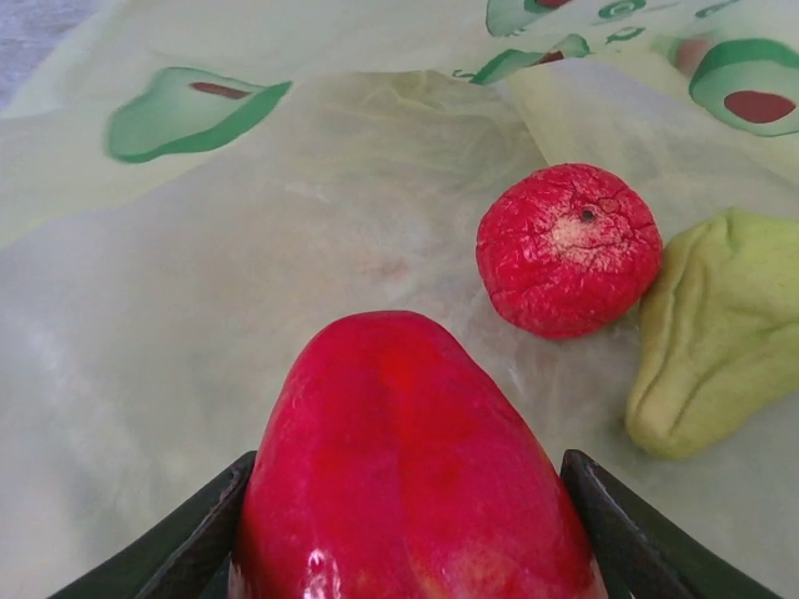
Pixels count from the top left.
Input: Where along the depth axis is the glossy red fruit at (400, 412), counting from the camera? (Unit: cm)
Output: Approximately 8.0 centimeters.
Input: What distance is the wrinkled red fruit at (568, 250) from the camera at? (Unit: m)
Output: The wrinkled red fruit at (568, 250) sits about 0.159 meters away.
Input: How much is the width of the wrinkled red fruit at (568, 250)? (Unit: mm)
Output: The wrinkled red fruit at (568, 250): about 63 millimeters.
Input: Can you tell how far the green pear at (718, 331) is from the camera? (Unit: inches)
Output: I'd say 6.4 inches.
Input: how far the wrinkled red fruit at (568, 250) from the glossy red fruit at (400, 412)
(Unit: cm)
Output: About 10.2 centimeters apart.
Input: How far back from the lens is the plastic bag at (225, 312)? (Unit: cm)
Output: Looks like 21.5 centimeters.
